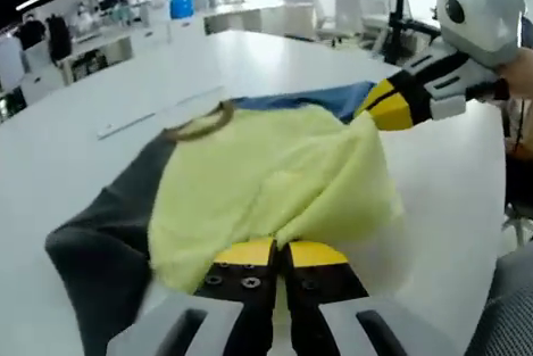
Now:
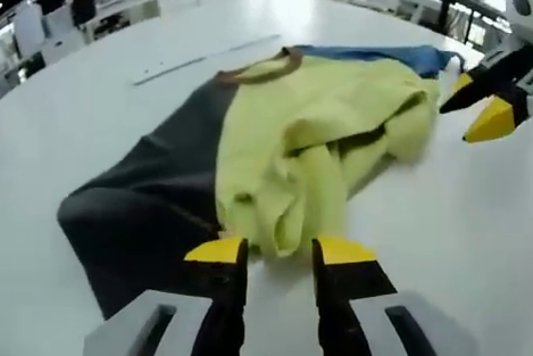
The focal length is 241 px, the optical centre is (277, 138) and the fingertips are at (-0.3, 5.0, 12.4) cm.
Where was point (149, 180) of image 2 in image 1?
[107, 222]
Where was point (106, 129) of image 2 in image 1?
[77, 178]
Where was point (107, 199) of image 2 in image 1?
[79, 236]
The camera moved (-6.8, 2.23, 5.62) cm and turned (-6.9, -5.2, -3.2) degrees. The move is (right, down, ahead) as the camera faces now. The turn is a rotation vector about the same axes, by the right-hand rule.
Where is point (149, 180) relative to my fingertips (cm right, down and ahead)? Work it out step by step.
Same point in image 1: (107, 222)
Lens distortion: too large to triangulate
Depth ≈ 17.6 cm
Right of the camera ≈ -10.5 cm
Down from the camera ≈ 3.5 cm
Offset = (right, down, depth) − fingertips = (-10.5, 3.5, 17.6) − (-0.3, 5.0, 12.4) = (-10.2, -1.5, 5.2) cm
Would closing now pinch that exact spot? no
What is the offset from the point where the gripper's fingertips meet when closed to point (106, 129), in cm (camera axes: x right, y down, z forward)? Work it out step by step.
Same point in image 1: (77, 178)
Lens distortion: too large to triangulate
Depth ≈ 24.7 cm
Right of the camera ≈ -21.6 cm
Down from the camera ≈ -1.1 cm
Offset = (right, down, depth) − fingertips = (-21.6, -1.1, 24.7) − (-0.3, 5.0, 12.4) = (-21.3, -6.1, 12.3) cm
Would closing now pinch that exact spot? no
